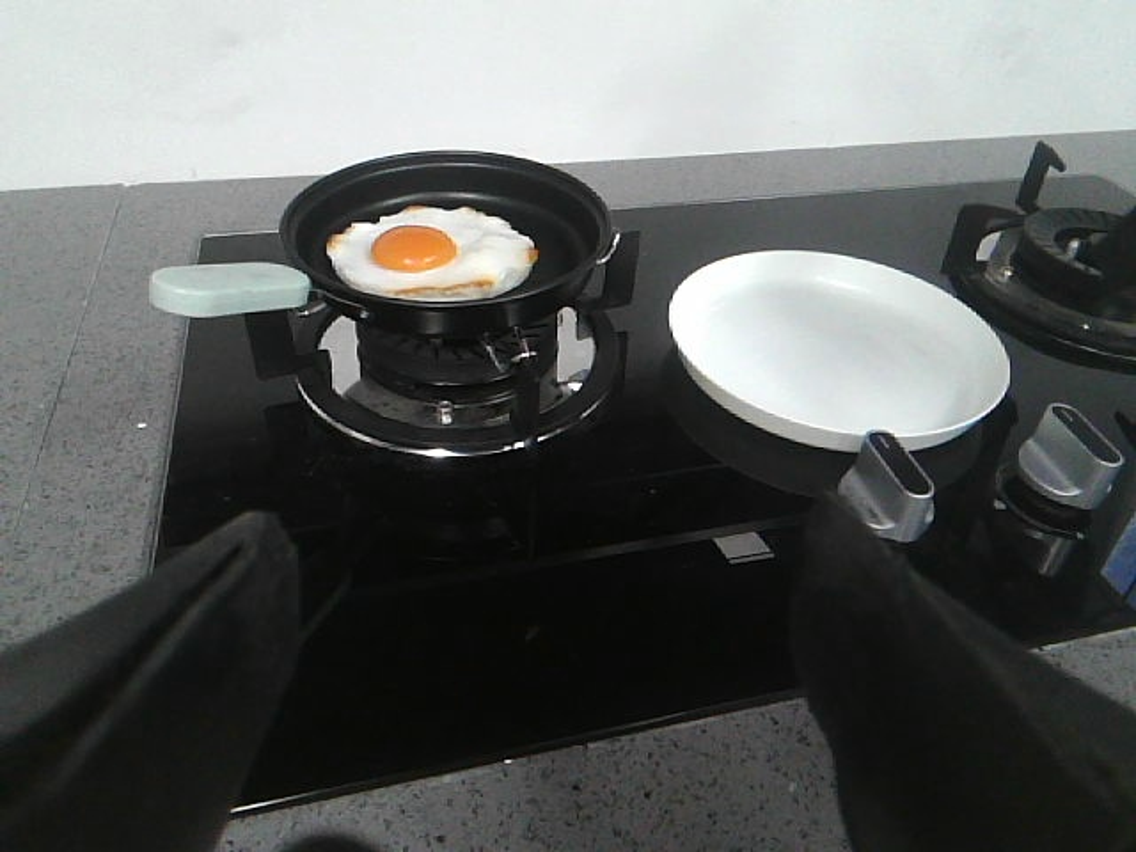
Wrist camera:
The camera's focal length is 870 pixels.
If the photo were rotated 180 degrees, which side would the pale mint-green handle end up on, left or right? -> right
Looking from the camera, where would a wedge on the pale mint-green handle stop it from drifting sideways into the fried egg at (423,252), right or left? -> right
